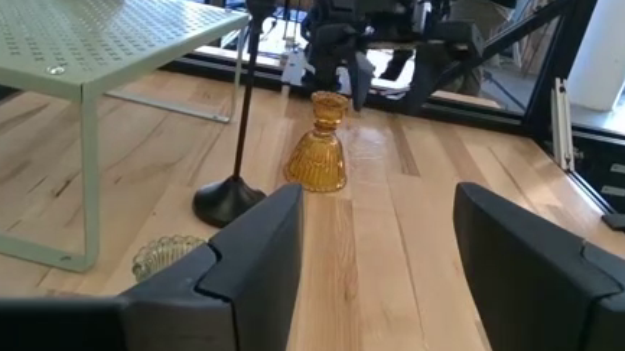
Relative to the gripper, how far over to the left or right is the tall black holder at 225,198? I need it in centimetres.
Left by 11.5 cm.

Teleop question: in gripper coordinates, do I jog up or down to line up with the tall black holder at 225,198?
Down.

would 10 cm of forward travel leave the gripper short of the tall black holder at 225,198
Yes.

